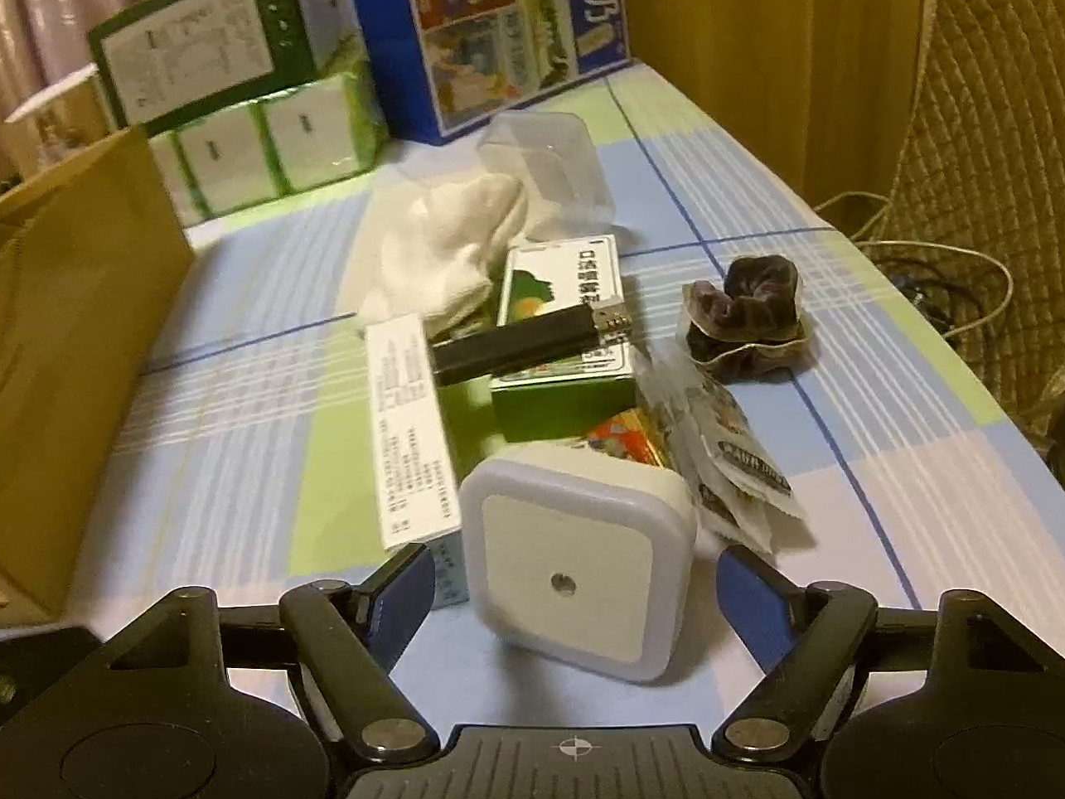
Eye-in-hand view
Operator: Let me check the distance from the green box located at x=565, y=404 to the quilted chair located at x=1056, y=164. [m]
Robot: roughly 0.648 m
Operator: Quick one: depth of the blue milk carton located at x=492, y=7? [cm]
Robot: roughly 48.2 cm
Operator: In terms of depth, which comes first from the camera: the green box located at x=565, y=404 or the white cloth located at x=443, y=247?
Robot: the green box
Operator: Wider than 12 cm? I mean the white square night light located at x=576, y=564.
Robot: no
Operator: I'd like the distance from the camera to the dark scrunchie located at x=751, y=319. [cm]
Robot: roughly 25.1 cm
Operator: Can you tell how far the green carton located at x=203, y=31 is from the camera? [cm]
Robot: roughly 37.8 cm
